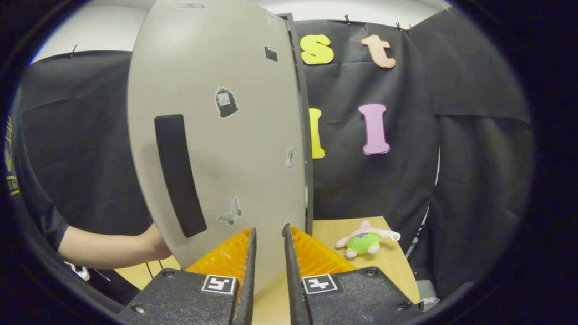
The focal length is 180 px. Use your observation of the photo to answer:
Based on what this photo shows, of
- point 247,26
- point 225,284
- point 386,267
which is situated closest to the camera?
point 225,284

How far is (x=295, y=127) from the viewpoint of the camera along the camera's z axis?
41.0cm

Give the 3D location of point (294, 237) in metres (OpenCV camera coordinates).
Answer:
(0.006, 0.066, 0.127)

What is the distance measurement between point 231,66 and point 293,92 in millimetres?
191

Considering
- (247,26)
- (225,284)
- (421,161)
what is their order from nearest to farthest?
(225,284)
(247,26)
(421,161)

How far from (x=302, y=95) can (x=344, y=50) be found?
832 mm

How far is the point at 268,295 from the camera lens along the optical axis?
1.327 ft

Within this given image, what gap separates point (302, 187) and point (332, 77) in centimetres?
81.8

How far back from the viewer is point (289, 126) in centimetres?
38.5

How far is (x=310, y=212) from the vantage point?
1.589ft

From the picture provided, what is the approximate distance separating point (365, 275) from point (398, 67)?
122.3 cm

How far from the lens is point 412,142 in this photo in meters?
0.82

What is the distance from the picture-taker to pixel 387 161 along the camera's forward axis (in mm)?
882

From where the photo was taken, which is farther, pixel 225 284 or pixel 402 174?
pixel 402 174

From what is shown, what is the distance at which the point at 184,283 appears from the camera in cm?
5.6

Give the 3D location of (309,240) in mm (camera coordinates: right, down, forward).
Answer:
(16, 65, 120)

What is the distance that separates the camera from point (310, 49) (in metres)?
0.91

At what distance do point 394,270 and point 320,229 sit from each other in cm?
46.1

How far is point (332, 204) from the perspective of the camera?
0.98 metres

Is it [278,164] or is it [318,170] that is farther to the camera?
[318,170]

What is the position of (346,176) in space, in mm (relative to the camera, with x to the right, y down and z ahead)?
(322, 85, 949)

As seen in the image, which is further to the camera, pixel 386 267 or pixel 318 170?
pixel 318 170

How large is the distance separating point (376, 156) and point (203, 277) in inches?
38.94
